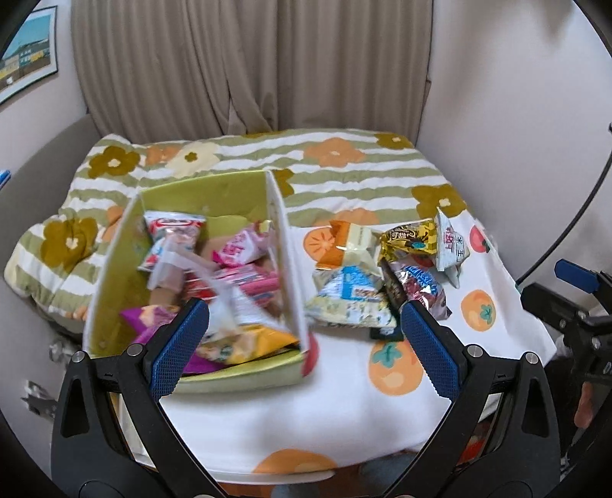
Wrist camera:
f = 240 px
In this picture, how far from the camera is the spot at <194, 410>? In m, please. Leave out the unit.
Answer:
0.210
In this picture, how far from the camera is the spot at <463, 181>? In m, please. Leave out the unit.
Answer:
0.933
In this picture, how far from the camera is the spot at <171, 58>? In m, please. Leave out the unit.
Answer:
0.825
